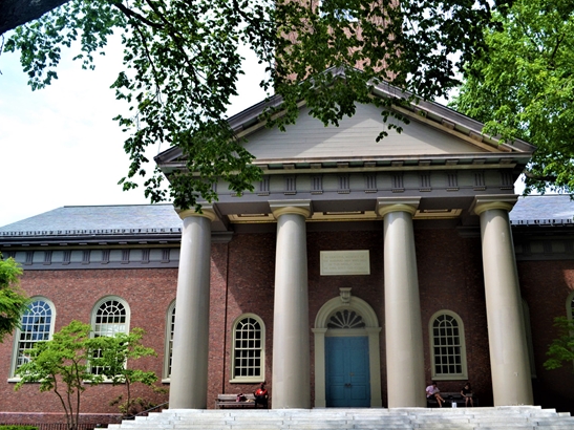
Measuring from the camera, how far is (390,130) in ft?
82.2

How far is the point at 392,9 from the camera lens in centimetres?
1192

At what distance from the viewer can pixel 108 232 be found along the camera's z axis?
29539 mm

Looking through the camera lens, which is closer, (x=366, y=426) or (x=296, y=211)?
(x=366, y=426)

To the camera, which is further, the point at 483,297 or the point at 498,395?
the point at 483,297

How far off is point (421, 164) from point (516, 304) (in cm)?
598

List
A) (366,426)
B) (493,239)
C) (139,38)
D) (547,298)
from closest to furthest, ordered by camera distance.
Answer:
(139,38)
(366,426)
(493,239)
(547,298)

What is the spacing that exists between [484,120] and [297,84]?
16110 mm

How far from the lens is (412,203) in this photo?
23736mm

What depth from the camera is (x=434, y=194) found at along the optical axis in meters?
23.8

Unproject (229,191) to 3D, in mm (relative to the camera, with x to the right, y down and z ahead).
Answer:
(-2160, -885, 24444)

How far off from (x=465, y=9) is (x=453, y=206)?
45.5 feet

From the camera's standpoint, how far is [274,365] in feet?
72.4

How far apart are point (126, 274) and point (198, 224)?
7.07m

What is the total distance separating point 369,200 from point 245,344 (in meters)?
8.41

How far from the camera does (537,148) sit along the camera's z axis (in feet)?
75.1

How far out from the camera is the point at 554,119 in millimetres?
20896

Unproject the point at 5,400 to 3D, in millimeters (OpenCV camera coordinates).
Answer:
(-12022, 7920, 28208)

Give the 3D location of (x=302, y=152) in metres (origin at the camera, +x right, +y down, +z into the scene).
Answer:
(0.60, -2.37, 24.66)

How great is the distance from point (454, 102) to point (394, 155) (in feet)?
29.1

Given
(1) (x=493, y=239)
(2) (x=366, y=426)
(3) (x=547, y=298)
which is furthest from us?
(3) (x=547, y=298)

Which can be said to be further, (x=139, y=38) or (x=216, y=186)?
(x=216, y=186)

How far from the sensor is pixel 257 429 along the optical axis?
63.6ft
